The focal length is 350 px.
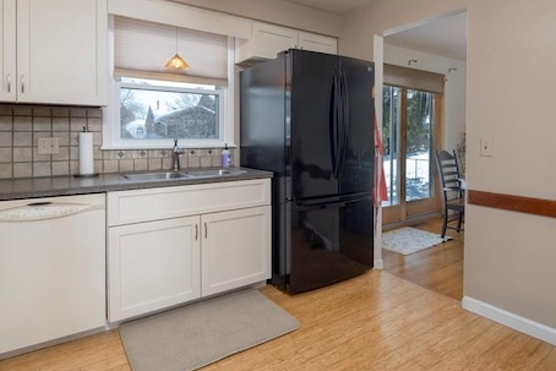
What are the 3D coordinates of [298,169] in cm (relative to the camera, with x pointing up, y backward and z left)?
(13, -267, -15)

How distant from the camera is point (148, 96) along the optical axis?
2.87 meters

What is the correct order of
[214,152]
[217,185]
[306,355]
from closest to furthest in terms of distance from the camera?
[306,355], [217,185], [214,152]

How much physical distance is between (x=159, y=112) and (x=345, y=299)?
2.16m

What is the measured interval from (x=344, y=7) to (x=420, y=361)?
3.02 metres

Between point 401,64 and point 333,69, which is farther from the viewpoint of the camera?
point 401,64

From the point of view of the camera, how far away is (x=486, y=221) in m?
2.48

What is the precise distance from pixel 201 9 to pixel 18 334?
2.50 metres

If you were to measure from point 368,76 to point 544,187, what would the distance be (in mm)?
1555

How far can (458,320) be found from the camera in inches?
96.4

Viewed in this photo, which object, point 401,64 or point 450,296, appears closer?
point 450,296

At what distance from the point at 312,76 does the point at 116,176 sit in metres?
1.65

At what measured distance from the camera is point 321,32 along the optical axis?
3.39 metres

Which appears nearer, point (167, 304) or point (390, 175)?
point (167, 304)

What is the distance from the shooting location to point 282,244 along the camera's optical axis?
281 centimetres

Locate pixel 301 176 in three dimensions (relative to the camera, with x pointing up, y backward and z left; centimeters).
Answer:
(7, -269, -18)

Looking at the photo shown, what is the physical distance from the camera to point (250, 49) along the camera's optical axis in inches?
117

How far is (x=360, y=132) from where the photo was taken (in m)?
3.01

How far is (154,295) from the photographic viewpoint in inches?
92.2

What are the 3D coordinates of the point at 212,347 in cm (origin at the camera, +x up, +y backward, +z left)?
(-94, -209, 39)

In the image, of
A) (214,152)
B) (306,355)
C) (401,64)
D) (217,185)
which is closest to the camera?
(306,355)

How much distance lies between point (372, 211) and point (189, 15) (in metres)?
2.29

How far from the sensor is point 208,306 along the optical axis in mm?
2566
